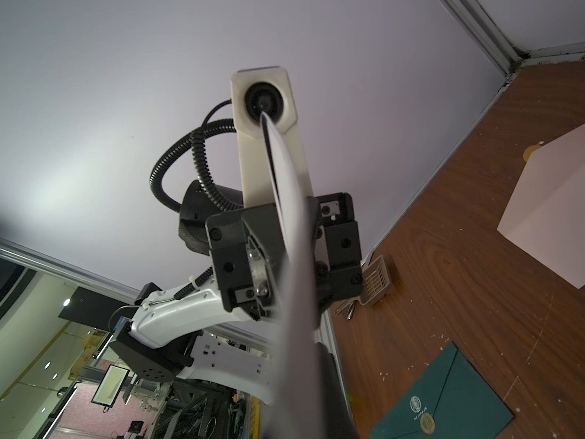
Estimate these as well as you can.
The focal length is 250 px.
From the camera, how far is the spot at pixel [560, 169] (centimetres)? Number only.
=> 40
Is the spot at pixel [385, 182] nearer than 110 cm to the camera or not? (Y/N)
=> Y
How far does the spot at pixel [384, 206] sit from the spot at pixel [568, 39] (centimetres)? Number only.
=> 46
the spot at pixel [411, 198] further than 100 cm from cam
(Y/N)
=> N
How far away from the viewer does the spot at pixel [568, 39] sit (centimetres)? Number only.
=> 47
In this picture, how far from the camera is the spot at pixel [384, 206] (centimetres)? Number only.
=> 68
